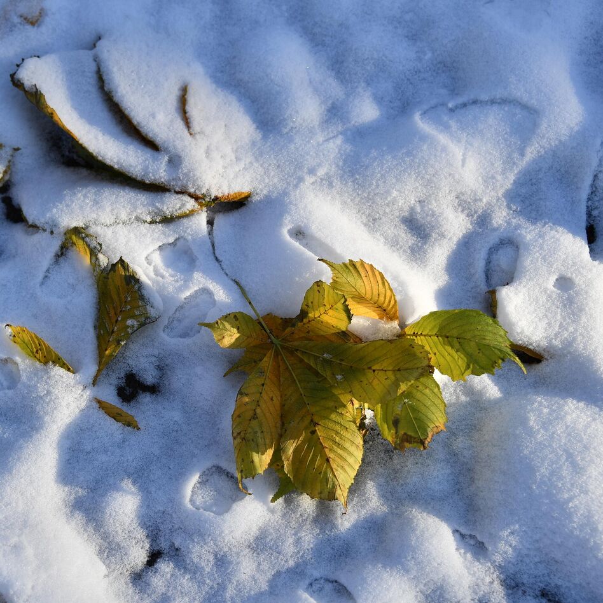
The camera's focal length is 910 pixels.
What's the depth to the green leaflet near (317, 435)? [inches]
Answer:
26.0 inches
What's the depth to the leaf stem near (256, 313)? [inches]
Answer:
28.0 inches
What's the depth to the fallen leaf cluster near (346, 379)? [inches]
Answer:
26.1 inches
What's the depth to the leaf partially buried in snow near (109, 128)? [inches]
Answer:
31.0 inches
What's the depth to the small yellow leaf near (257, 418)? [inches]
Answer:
26.3 inches
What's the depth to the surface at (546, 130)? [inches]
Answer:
31.2 inches
